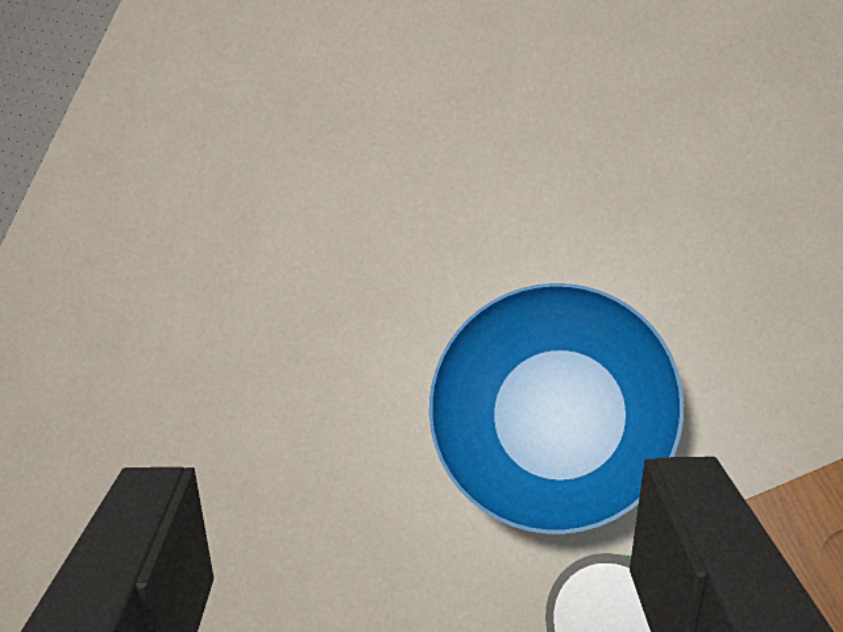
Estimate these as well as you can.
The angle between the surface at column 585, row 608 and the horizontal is 0 deg.
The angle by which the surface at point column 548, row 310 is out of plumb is 42 deg.
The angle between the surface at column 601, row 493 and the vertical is 51 deg.
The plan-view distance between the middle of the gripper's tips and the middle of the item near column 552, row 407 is 8.2 centimeters.
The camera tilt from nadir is 24 deg.
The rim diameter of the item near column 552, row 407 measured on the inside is 14.0 centimeters.
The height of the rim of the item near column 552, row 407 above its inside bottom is 3.6 centimeters.
